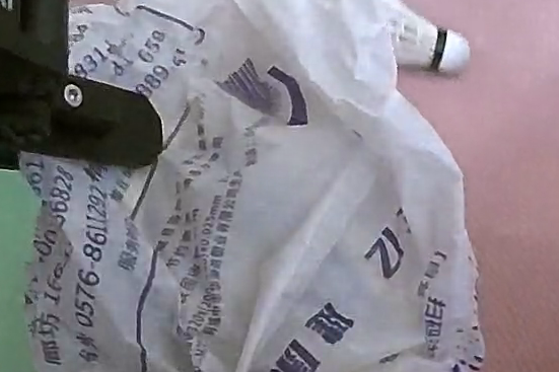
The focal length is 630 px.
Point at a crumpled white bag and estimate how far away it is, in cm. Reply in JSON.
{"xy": [267, 214], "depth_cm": 13.3}
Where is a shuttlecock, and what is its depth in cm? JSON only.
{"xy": [434, 47], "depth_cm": 36.3}
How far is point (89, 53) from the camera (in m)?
0.155
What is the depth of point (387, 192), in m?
0.136
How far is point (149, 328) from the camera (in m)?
0.136
